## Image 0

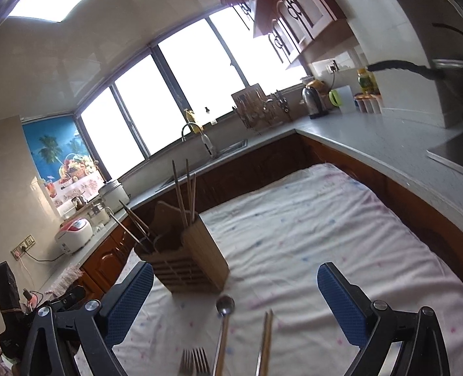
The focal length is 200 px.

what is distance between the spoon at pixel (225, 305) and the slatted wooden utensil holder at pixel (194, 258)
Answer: ~95 mm
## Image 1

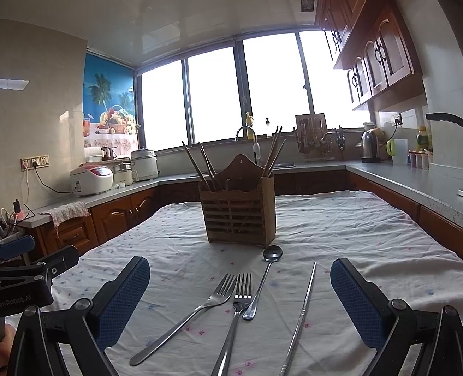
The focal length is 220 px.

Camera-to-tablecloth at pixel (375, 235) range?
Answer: ~361 mm
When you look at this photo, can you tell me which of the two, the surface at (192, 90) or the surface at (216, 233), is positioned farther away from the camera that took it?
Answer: the surface at (192, 90)
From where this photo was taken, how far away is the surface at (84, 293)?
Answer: ~277 mm
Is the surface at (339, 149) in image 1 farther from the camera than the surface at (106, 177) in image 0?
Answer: no
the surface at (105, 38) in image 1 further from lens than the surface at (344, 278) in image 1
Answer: yes
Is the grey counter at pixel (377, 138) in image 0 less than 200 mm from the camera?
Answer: no
